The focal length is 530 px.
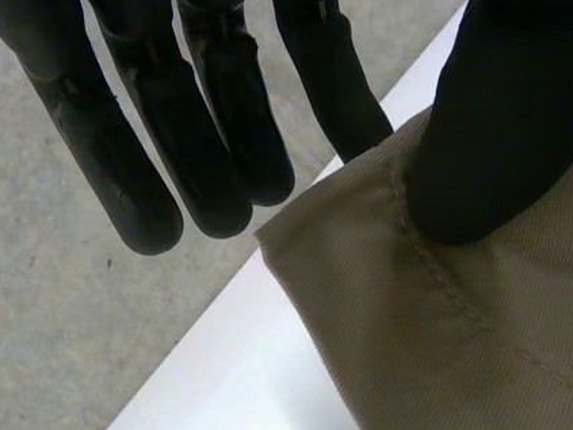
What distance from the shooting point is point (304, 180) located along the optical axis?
0.56 meters

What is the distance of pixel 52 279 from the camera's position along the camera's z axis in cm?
47.9

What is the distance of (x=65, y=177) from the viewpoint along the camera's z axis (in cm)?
48.2

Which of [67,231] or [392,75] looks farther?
[392,75]

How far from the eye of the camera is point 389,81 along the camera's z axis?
585 millimetres

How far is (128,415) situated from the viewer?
46.6 centimetres

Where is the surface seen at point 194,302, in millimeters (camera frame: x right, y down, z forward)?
(-90, 86, 519)

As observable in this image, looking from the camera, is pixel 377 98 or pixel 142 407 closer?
pixel 142 407

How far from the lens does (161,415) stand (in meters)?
0.40

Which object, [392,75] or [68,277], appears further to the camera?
[392,75]

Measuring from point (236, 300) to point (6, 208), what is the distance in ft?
0.71

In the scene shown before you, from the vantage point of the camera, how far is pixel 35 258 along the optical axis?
0.47 metres

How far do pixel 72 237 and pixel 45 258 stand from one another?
0.099 feet

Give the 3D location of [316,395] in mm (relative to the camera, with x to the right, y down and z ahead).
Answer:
(14, 88, 253)

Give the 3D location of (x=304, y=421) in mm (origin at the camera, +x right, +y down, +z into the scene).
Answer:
(8, 97, 245)

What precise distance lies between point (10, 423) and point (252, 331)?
0.862 ft

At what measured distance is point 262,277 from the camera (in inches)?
17.98

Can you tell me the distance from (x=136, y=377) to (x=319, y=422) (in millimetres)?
316

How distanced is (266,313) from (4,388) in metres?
0.26

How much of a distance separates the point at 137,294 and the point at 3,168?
161 mm

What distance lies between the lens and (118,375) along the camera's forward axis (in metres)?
0.50
